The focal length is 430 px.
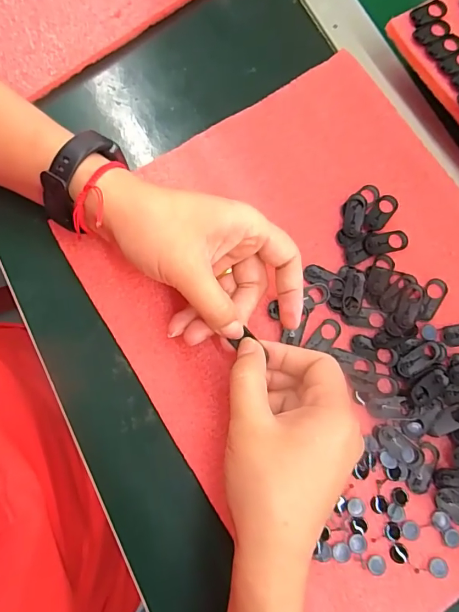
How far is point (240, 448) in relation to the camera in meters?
0.216

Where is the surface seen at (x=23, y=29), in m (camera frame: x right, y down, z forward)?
(-0.160, -0.212, 0.320)

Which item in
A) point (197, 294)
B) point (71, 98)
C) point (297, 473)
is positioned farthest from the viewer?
point (71, 98)

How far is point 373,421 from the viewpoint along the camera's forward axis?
28.5cm

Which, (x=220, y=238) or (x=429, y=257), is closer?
(x=220, y=238)

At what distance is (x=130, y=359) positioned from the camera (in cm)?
28.0

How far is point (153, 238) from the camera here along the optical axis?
227 mm

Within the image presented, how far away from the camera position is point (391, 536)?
273mm

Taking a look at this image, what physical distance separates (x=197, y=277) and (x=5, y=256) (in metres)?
0.160

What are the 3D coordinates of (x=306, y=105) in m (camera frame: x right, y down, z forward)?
(0.057, -0.151, 0.329)

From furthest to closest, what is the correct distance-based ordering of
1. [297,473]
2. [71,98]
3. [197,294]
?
1. [71,98]
2. [197,294]
3. [297,473]

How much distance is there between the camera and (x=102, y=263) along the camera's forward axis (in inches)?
11.49

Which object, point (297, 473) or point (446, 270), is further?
point (446, 270)

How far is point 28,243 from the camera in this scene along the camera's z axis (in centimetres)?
29.7

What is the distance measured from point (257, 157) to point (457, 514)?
10.54 inches

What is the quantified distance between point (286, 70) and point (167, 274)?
8.30 inches

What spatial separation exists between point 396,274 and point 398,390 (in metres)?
0.079

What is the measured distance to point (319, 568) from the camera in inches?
10.47

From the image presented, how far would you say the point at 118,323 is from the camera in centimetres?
28.4

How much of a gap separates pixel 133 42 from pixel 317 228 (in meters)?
0.210

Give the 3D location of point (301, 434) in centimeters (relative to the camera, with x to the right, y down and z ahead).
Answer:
(3.4, 6.3, 21.4)

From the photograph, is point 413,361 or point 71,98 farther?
point 71,98

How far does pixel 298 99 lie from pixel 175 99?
9.4cm
